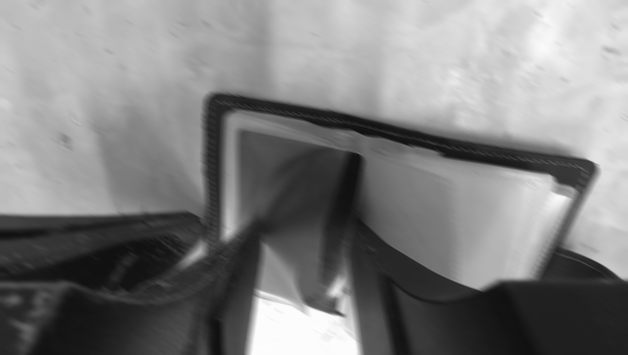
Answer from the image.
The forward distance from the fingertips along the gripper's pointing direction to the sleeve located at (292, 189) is 8 mm.
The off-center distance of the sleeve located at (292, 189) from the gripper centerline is 5 mm left.
